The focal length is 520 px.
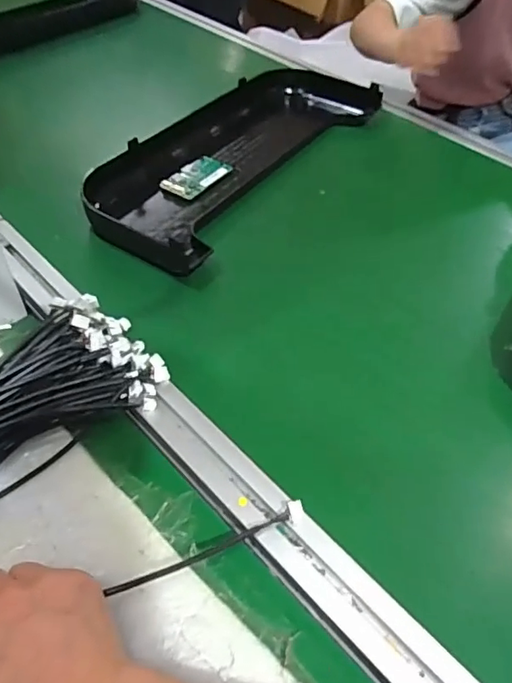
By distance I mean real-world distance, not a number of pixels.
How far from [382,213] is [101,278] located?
1.177ft

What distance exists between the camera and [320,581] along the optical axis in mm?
361

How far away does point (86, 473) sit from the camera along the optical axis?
15.45 inches

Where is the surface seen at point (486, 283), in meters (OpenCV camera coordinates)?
(0.248, -0.062, 0.556)

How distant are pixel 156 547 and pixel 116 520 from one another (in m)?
0.036

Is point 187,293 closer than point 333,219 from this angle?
Yes

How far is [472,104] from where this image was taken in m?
1.110

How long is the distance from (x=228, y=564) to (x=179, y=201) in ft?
1.471

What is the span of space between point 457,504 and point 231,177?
18.80 inches

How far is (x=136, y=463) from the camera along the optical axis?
0.404 m

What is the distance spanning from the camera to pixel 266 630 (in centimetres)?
32.7

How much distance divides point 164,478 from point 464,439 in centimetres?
26.3

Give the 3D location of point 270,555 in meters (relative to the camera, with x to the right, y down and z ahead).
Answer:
(0.011, 0.153, 0.368)

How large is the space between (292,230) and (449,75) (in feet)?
2.406

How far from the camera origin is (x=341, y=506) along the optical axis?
46.1 centimetres

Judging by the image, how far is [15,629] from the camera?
26.1 cm

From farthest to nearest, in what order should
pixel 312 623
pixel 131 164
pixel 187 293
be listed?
pixel 131 164, pixel 187 293, pixel 312 623

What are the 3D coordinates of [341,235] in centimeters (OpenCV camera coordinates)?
(10.5, -12.9, 62.8)

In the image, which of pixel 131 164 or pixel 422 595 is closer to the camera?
pixel 422 595

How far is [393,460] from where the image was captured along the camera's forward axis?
469mm

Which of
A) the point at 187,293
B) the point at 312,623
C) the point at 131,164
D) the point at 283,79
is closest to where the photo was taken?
the point at 312,623

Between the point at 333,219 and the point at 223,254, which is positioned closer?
the point at 223,254

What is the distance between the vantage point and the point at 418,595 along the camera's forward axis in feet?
1.369
